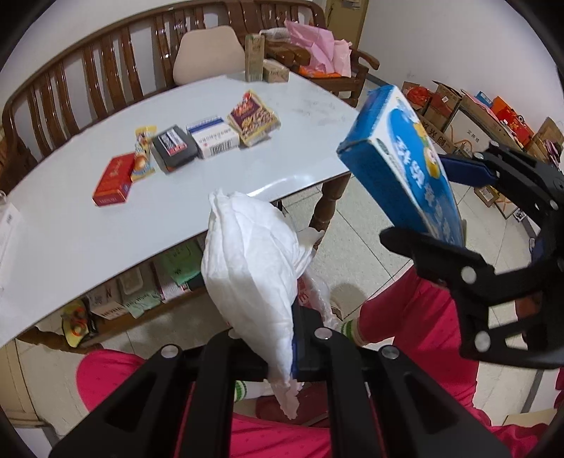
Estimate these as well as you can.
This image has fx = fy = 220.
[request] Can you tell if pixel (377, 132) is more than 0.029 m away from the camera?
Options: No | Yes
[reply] Yes
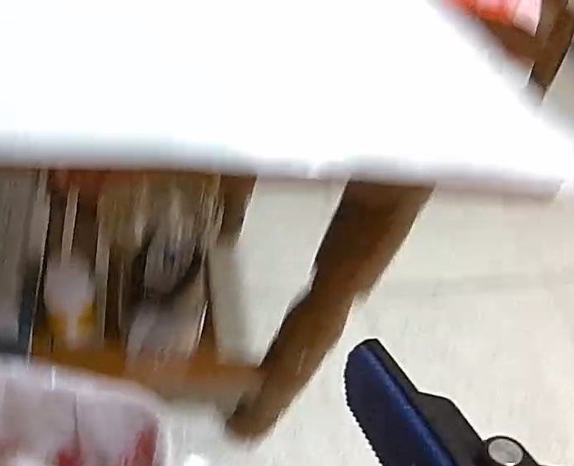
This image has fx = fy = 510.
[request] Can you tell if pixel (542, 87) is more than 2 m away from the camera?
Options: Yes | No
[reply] No
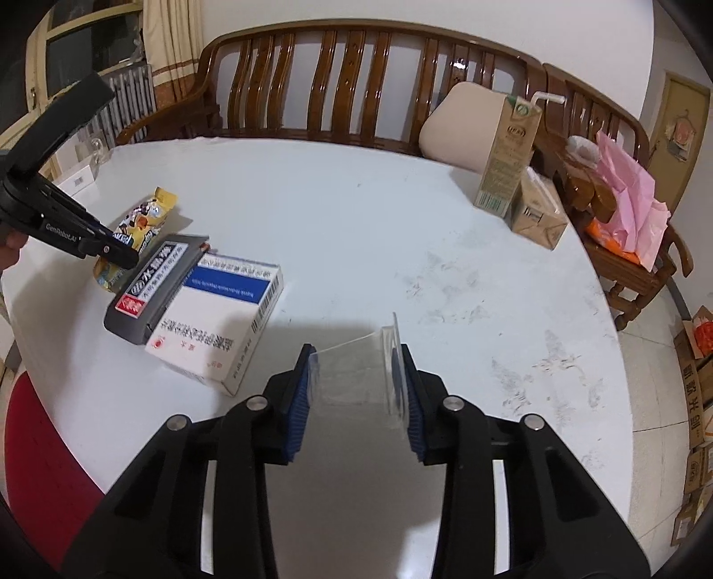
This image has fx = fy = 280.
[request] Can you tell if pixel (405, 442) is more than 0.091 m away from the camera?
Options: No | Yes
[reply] Yes
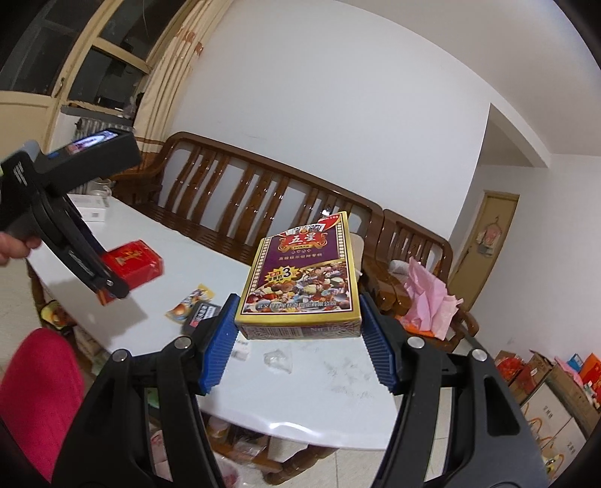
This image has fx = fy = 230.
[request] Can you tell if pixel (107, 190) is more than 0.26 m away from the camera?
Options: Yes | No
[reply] Yes
